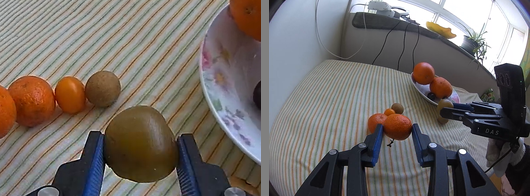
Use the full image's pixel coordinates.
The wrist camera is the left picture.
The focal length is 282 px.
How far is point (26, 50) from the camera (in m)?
0.258
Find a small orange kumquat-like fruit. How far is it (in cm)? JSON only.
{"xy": [70, 94], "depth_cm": 19.7}
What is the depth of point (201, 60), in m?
0.179
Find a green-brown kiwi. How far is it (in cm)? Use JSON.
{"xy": [142, 143], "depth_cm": 10.7}
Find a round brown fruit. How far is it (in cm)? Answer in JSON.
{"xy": [103, 88], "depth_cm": 19.3}
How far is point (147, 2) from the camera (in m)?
0.276
